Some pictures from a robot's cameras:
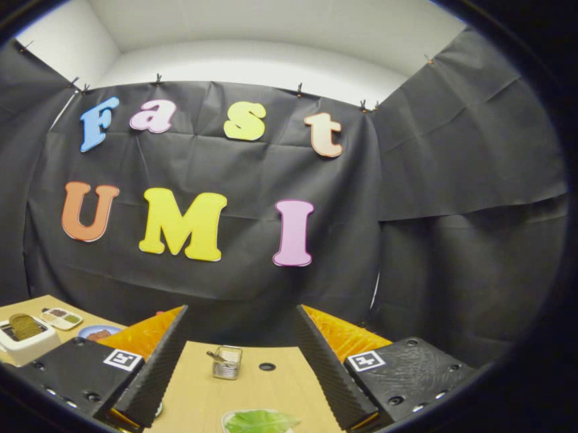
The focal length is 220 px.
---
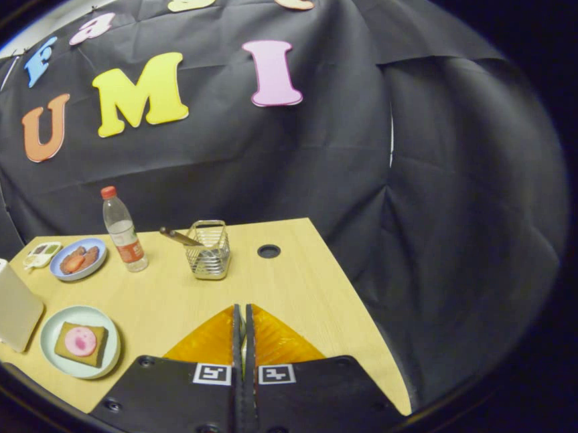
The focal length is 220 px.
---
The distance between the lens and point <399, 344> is 69.7 cm.
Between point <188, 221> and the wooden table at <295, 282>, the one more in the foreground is the wooden table at <295, 282>.
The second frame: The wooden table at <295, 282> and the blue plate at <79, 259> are 59.3 cm apart.
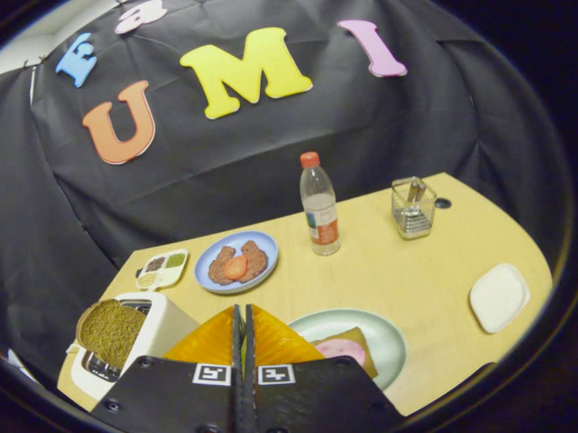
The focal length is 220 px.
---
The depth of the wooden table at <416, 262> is 36.1 cm.
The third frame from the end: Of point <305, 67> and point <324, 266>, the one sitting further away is point <305, 67>.
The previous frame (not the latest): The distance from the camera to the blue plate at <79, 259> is 37.5 cm.
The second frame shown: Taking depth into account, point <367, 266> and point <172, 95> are 117.1 cm apart.
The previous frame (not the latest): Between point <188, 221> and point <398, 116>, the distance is 90.3 cm.
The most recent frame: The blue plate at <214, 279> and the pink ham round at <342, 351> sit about 32.7 cm from each other.
